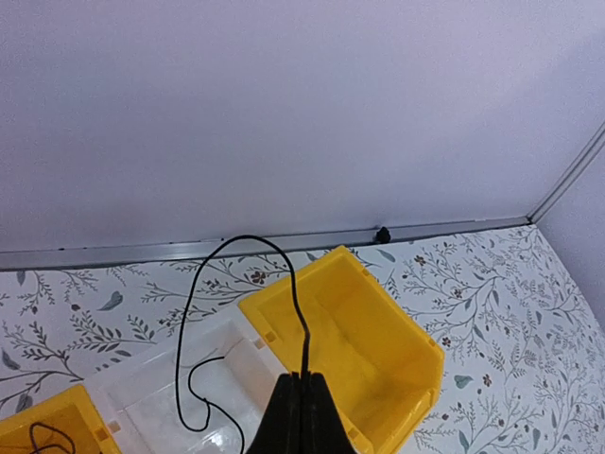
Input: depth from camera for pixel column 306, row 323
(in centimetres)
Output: 31.2 cm.
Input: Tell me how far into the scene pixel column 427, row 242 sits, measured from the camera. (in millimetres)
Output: 470 mm.
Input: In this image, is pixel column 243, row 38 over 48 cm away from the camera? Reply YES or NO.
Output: NO.
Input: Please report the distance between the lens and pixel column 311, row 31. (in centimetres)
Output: 21.8 cm.
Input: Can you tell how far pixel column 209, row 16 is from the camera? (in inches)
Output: 7.3 in.
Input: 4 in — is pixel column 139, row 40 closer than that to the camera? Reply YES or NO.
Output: NO.
